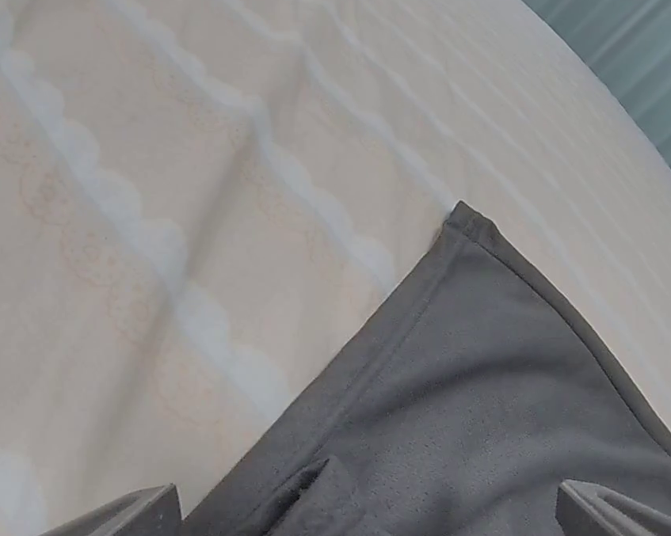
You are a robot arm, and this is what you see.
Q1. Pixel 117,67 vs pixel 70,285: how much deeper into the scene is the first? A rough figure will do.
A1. Something like 5 cm.

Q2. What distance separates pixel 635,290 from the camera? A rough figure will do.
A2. Somewhere near 32 cm.

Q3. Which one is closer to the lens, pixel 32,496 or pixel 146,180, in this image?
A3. Pixel 32,496 is closer to the camera.

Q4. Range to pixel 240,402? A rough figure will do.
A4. 12 cm, roughly.

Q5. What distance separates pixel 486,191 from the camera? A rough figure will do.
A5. About 26 cm.

